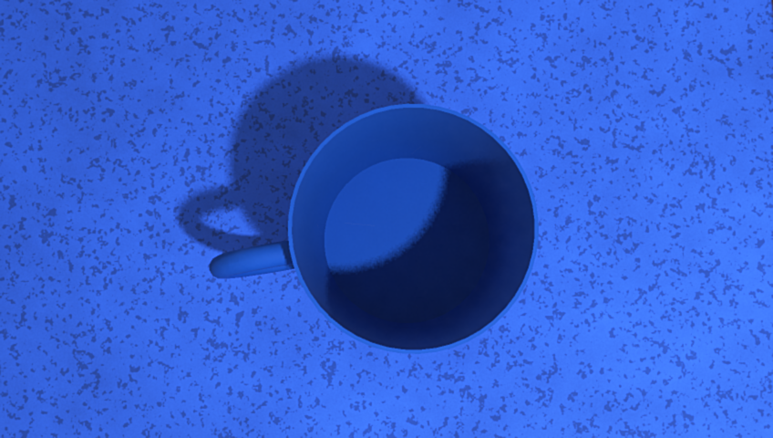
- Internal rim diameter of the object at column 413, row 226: 4 inches
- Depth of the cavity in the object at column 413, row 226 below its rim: 3 inches
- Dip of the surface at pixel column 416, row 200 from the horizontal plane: 0°
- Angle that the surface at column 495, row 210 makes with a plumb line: 5°
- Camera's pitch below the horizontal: 85°
